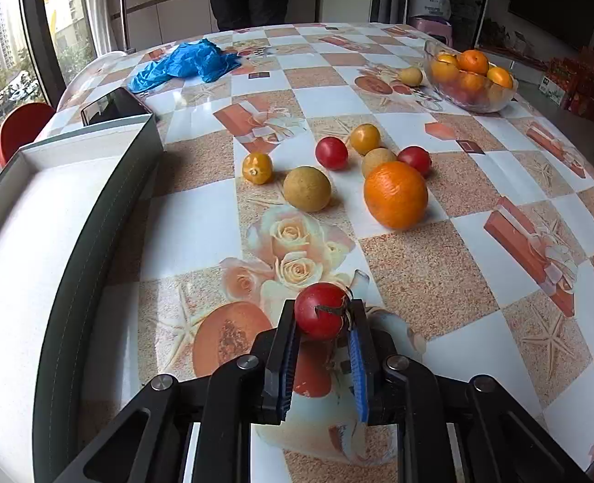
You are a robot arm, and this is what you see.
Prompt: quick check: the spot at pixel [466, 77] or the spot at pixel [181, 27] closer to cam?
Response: spot at pixel [466, 77]

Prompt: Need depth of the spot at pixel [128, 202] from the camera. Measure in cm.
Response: 16.5

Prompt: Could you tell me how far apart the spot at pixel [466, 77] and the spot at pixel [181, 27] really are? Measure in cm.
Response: 152.6

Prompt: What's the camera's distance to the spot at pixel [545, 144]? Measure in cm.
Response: 22.4

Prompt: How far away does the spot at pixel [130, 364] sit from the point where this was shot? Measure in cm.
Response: 11.4

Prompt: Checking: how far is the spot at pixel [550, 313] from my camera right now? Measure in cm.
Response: 11.7

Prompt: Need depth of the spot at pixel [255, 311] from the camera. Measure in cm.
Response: 13.2

